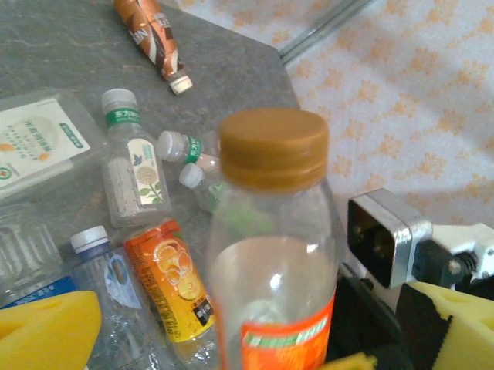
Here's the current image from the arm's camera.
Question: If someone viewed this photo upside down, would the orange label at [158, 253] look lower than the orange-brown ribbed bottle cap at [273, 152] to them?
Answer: no

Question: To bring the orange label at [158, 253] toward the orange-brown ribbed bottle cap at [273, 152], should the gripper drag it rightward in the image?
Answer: yes

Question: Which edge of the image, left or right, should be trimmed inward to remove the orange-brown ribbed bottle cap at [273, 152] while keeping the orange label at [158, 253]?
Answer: right

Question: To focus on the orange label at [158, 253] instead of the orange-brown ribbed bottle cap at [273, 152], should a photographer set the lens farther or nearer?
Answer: farther

